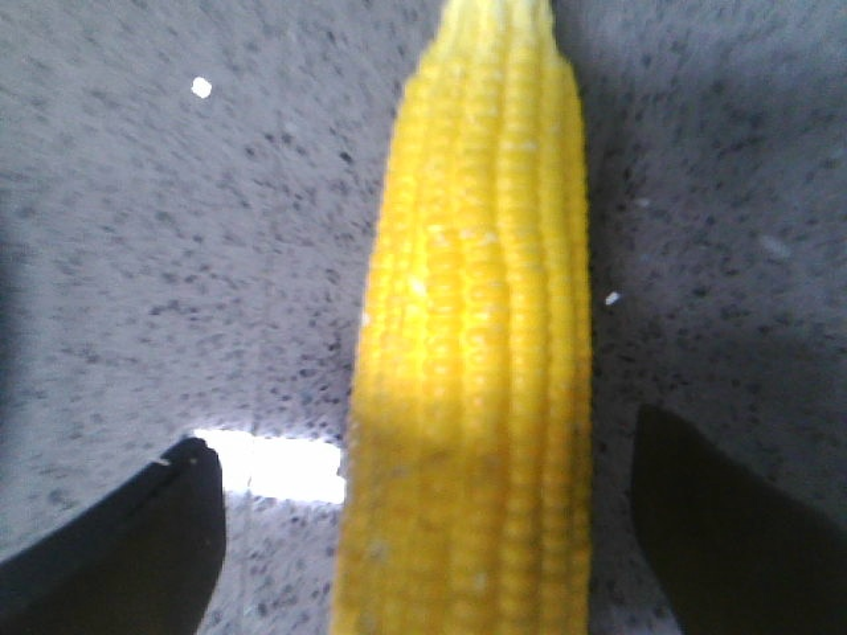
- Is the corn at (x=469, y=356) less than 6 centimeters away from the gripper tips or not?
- yes
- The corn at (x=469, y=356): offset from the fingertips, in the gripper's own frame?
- right by 0.6 centimeters, up by 2.0 centimeters, forward by 0.9 centimeters
